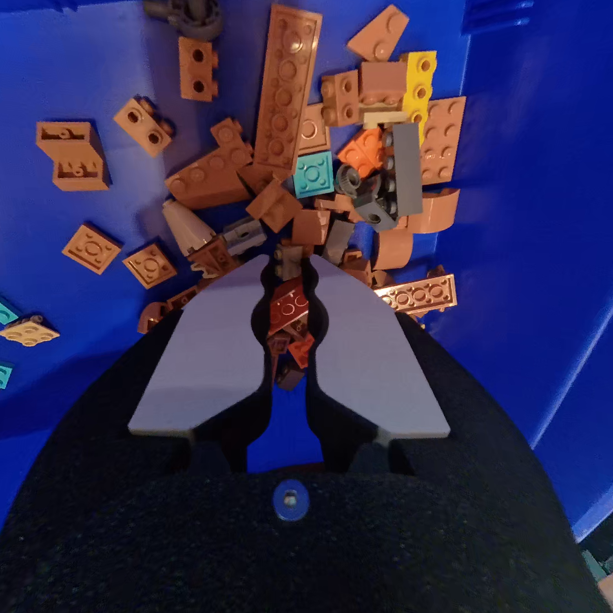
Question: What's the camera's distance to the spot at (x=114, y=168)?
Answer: It's 11.0 centimeters away.

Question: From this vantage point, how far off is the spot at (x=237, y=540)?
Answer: Close to 4.7 centimeters.

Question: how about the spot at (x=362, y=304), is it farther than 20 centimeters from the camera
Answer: no

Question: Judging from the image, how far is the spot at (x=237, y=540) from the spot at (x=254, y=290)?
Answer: Just about 6.8 centimeters.

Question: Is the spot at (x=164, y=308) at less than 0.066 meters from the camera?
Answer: no

